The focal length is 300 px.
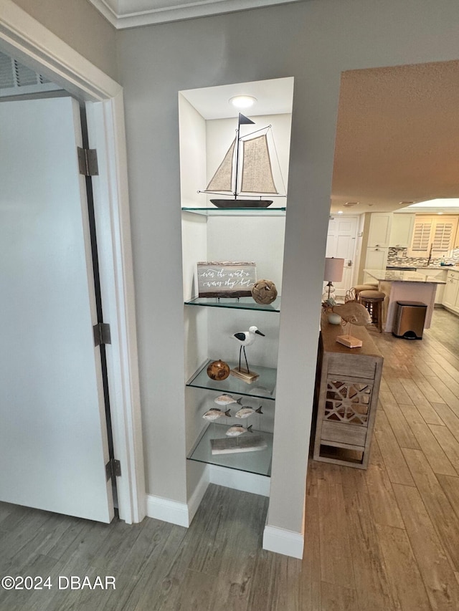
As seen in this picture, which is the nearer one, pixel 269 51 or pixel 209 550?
pixel 269 51

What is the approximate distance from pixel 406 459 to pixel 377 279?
3.74 m

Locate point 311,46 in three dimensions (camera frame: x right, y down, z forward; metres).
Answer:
(0.29, -0.92, 1.07)

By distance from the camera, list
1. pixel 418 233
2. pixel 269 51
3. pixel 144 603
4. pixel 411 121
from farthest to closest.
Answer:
pixel 418 233 > pixel 411 121 > pixel 144 603 > pixel 269 51

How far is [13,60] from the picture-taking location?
1304mm

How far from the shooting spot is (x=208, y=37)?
3.77 feet

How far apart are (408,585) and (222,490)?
1.06 meters

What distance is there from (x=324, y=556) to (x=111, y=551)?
1102 millimetres

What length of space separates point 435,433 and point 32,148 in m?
3.37

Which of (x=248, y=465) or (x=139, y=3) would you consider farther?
(x=248, y=465)

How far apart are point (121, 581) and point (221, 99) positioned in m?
2.26

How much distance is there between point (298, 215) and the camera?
1188 millimetres

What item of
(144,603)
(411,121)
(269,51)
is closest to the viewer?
(269,51)

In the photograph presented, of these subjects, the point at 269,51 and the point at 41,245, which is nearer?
the point at 269,51

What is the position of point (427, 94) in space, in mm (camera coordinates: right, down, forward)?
(829, -885, 1254)

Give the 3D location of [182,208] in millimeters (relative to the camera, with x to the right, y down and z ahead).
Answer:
(-209, -431, 1335)

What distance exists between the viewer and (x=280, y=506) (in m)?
1.51

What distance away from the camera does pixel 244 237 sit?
1596 millimetres

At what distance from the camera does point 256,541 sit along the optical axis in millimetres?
1617

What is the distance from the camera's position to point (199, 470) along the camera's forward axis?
6.04ft

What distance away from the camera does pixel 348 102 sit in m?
1.36

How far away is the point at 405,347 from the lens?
14.9ft

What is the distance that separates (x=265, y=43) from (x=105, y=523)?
242cm
